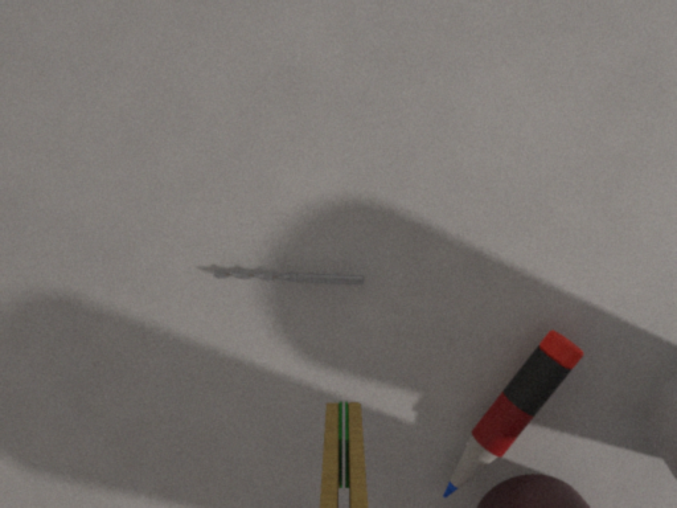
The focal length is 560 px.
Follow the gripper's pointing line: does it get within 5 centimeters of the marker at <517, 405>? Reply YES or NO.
NO
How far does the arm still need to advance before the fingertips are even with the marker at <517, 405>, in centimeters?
Approx. 8.6 centimeters
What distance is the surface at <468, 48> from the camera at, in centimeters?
Approx. 23.8 centimeters
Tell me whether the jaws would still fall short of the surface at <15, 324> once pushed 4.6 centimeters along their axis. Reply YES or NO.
YES
